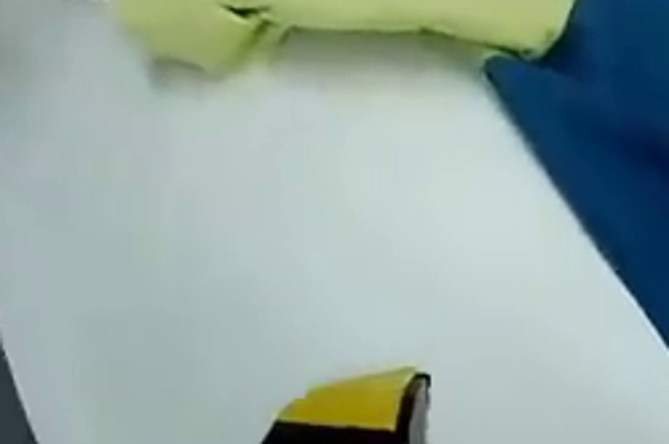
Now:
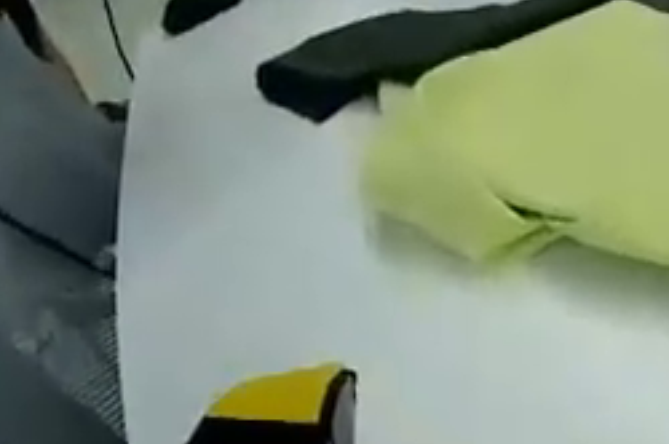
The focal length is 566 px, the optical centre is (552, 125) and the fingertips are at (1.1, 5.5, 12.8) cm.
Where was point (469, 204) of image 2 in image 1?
[197, 19]
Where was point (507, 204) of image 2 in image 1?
[228, 9]
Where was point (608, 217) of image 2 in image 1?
out of view
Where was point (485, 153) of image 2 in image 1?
out of view
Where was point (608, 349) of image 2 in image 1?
[338, 123]
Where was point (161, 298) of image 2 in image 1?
[14, 212]
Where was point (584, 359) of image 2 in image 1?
[319, 138]
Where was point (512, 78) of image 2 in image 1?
out of view
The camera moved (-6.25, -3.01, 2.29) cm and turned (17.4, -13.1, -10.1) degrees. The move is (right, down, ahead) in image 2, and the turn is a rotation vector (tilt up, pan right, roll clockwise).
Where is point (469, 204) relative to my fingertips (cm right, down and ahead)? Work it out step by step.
In image 1: (197, 19)
Lens distortion: too large to triangulate
Depth by eye ≈ 21.9 cm
Right of the camera = (x - centre x) · depth / focal length = (469 - 552) · 21.9 / 566 = -3.2 cm
Down from the camera = (y - centre y) · depth / focal length = (204 - 125) · 21.9 / 566 = 3.1 cm
Offset = (right, down, depth) - fingertips = (-3.2, 3.1, 21.9) - (1.1, 5.5, 12.8) = (-4.3, -2.4, 9.1) cm
If I closed now, would that point be between the fingertips? no
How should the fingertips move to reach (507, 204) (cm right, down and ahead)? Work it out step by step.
In image 1: (228, 9)
Lens distortion: too large to triangulate
Depth by eye ≈ 21.6 cm
Right of the camera = (x - centre x) · depth / focal length = (507 - 552) · 21.6 / 566 = -1.7 cm
Down from the camera = (y - centre y) · depth / focal length = (204 - 125) · 21.6 / 566 = 3.0 cm
Offset = (right, down, depth) - fingertips = (-1.7, 3.0, 21.6) - (1.1, 5.5, 12.8) = (-2.8, -2.5, 8.8) cm
If I closed now, would that point be between the fingertips? no
